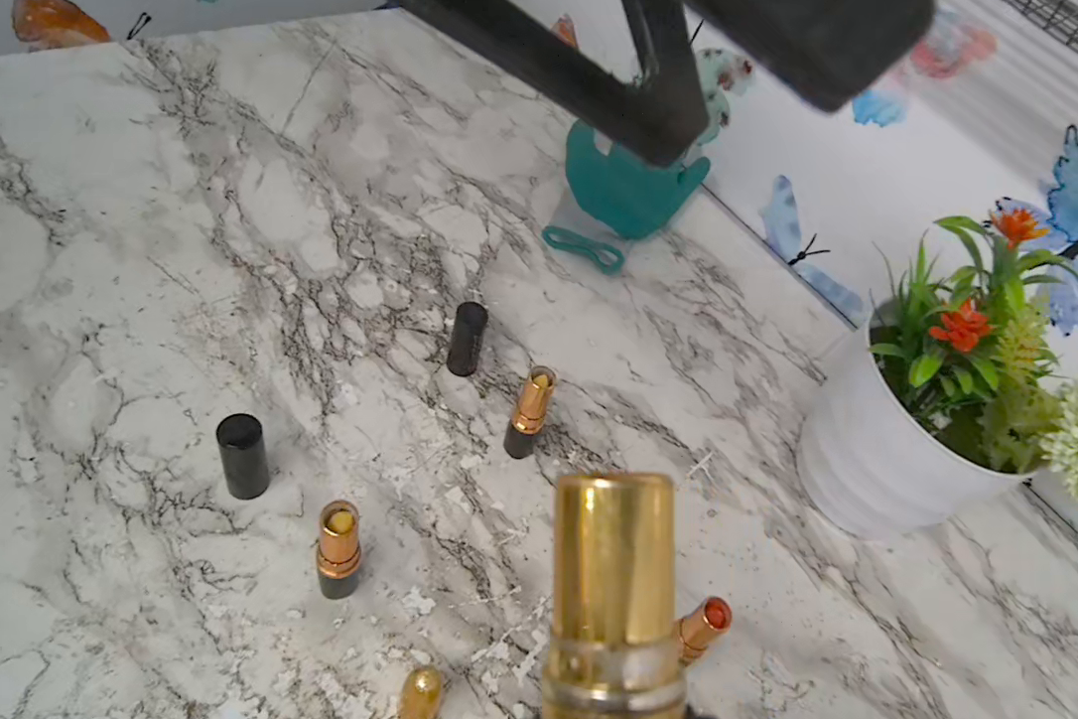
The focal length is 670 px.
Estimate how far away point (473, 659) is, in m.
0.334
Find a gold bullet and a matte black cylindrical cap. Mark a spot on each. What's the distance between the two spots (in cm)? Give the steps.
Gold bullet: at (421, 696), depth: about 29.1 cm
Matte black cylindrical cap: at (242, 435), depth: about 31.6 cm
Difference in the image plane: about 13.9 cm
Depth difference = 31.6 - 29.1 = 2.5 cm
Straight-line distance = sqrt(difference in the image plane^2 + depth difference^2) = sqrt(13.9^2 + 2.5^2) = 14.1 cm
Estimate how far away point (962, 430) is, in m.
0.419
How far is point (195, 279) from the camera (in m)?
0.409
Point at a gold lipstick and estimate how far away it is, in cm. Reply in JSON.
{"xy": [612, 667], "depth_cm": 7.9}
